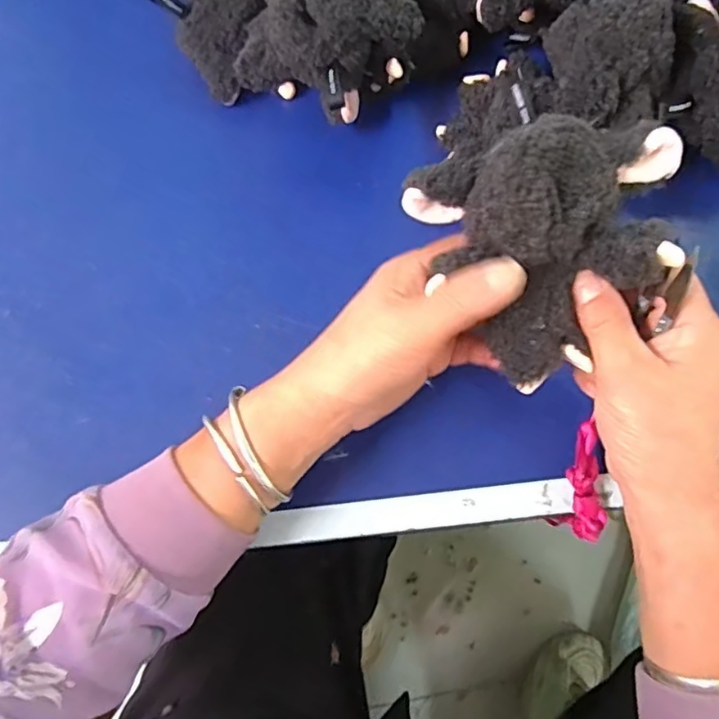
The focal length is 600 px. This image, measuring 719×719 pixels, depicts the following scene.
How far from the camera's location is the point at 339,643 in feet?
1.54

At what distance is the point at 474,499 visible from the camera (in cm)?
35.7

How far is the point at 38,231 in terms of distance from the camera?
0.44 meters

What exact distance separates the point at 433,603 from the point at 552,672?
0.17m

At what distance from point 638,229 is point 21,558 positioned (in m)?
0.34

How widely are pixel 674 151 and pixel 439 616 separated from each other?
709mm

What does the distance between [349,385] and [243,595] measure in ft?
0.78

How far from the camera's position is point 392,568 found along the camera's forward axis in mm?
855

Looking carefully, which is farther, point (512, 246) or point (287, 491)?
point (287, 491)

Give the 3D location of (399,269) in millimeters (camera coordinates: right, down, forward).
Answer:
(22, -48, 312)

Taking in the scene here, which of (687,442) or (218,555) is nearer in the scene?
(687,442)

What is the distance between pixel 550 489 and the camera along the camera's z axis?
35.1 centimetres

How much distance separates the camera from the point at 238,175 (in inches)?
17.59

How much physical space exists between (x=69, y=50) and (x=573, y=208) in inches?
17.43

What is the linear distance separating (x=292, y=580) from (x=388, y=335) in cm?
25.7

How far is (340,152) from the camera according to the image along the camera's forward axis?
45.7 centimetres

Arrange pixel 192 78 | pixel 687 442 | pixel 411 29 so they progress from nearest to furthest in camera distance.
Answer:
pixel 687 442, pixel 411 29, pixel 192 78

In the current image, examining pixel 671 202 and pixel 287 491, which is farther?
pixel 671 202

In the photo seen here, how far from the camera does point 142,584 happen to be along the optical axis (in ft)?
0.98

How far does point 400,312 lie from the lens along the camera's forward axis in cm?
28.7

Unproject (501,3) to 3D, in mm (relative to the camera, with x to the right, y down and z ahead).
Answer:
(97, -241, 381)

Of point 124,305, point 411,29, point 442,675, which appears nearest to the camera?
point 411,29

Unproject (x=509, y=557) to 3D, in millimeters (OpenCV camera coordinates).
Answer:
(213, 277, 854)
